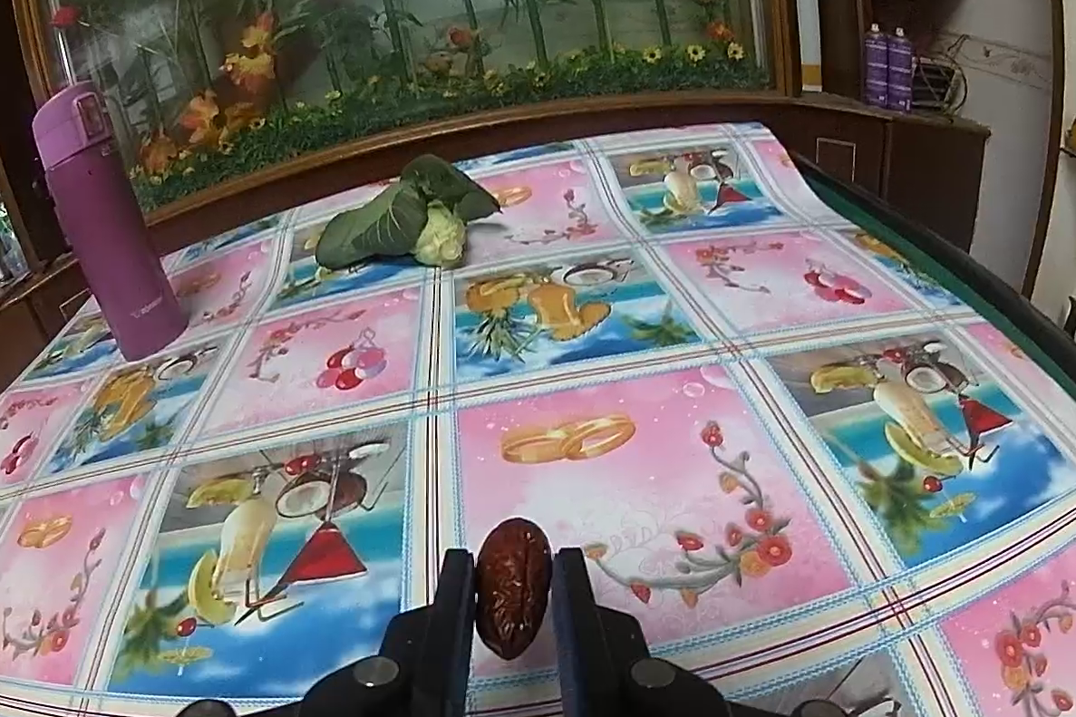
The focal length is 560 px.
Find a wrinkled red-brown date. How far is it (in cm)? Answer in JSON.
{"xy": [512, 567], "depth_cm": 11.7}
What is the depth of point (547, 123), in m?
1.083
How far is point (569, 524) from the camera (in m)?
0.192
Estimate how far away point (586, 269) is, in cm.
35.0
